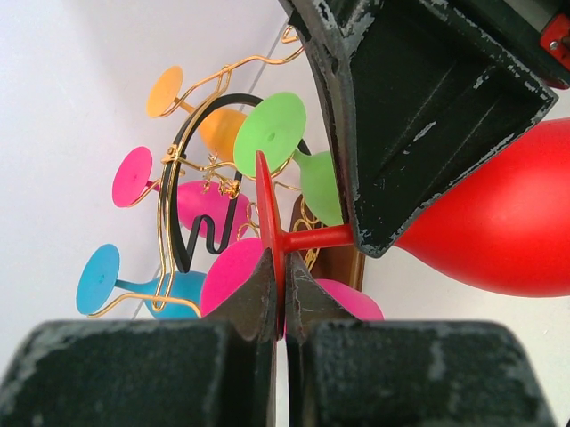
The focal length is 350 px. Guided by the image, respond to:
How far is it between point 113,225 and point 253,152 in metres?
0.557

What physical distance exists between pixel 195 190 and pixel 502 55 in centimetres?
39.9

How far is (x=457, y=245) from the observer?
13.6 centimetres

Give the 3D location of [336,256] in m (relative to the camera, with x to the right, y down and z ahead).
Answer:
(0.071, 0.062, 0.506)

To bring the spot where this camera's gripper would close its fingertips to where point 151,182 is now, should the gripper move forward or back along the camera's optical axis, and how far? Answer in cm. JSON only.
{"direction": "forward", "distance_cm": 23.6}

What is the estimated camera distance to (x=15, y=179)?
58.4cm

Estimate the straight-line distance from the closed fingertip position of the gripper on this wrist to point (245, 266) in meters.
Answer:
0.106

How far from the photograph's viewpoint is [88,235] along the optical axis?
2.280 ft

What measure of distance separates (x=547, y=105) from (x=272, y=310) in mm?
98

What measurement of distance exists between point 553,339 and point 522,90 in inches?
13.79

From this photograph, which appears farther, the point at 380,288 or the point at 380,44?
the point at 380,288

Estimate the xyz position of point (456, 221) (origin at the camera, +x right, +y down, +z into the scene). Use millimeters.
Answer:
(65, 3, 133)

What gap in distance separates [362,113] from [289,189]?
51.5cm

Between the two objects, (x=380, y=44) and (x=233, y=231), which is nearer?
(x=380, y=44)

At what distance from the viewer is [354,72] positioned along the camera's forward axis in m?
0.098

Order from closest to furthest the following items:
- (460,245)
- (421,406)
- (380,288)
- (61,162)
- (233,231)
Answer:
(421,406) < (460,245) < (233,231) < (380,288) < (61,162)

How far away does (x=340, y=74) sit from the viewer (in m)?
0.095

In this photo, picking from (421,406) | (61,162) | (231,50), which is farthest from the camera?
(231,50)

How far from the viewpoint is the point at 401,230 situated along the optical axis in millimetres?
134

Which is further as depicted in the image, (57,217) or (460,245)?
(57,217)

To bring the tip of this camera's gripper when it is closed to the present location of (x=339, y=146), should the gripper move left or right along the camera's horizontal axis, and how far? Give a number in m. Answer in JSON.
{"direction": "right", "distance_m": 0.020}

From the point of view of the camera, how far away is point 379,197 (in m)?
0.124

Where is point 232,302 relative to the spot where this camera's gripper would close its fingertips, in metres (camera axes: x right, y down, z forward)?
(-0.012, 0.004, -0.060)

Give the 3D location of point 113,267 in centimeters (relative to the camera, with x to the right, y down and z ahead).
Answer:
(-17.8, 5.5, 35.3)

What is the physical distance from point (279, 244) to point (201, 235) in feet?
0.804

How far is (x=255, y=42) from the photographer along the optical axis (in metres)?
0.788

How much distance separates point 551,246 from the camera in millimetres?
122
